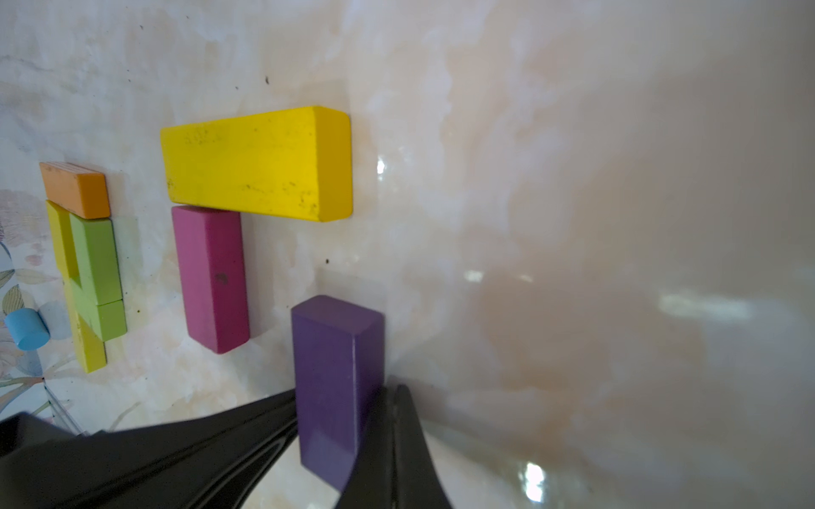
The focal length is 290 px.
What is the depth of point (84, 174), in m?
0.192
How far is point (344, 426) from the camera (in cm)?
8.7
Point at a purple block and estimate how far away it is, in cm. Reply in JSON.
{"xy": [338, 331], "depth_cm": 8.3}
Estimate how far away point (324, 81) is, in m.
0.094
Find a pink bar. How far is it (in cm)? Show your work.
Position in the image: (207, 228)
Opposite edges: (205, 208), (219, 353)
Apparent size = sqrt((219 - 205)^2 + (353 - 208)^2) = 146 px
Actual size: about 6.0 cm
Distance = focal length * actual size / apparent size = 290 * 6.0 / 146 = 11.9 cm
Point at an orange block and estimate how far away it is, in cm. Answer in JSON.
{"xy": [74, 184], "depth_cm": 19.4}
